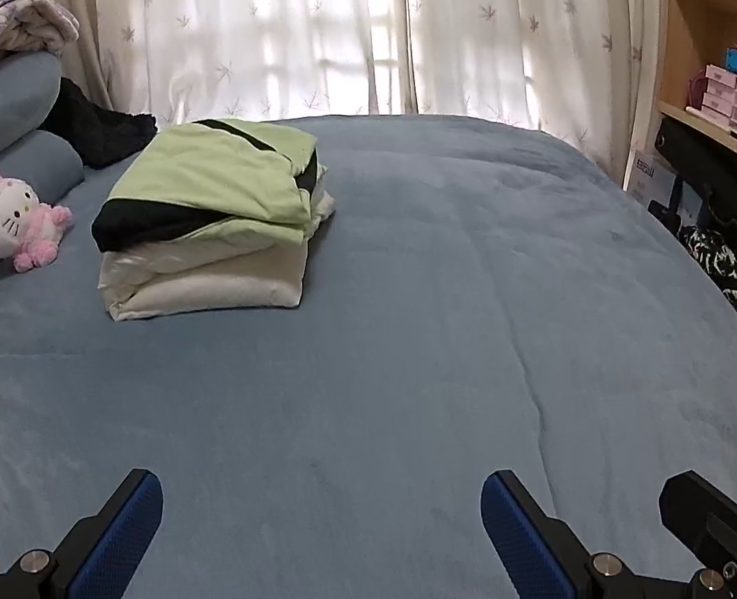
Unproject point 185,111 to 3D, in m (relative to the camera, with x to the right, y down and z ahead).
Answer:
(-0.604, -0.679, 1.261)

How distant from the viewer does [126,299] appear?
0.492m

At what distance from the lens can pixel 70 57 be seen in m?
1.048

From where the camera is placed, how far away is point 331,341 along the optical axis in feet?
1.518

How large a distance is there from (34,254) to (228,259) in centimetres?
45.9

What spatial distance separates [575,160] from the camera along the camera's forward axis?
3.463 feet

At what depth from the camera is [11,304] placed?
0.516 meters

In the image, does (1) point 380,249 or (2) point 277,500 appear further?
(1) point 380,249

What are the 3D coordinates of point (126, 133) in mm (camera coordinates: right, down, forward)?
(-704, -533, 1054)

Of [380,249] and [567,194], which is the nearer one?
[380,249]

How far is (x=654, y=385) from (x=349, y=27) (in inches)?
50.95

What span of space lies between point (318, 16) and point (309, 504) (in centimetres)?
138.8

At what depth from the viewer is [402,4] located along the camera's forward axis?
1.098 m

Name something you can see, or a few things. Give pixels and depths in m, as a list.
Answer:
- pink plush toy (16, 221): 0.558 m
- blue bed (354, 375): 0.422 m
- black cloth (100, 132): 1.012 m

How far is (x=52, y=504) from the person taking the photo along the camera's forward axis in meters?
0.264

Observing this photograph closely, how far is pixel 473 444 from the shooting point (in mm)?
355

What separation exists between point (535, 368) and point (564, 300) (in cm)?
15.7
